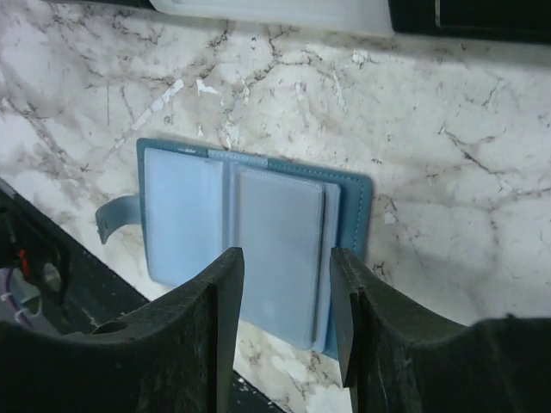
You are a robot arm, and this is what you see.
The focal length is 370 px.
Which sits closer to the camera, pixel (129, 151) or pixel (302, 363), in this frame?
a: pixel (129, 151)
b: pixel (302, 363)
b

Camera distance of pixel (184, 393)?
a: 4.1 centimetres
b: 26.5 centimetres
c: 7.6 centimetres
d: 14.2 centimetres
c

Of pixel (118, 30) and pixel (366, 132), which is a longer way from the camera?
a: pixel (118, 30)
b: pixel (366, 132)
a

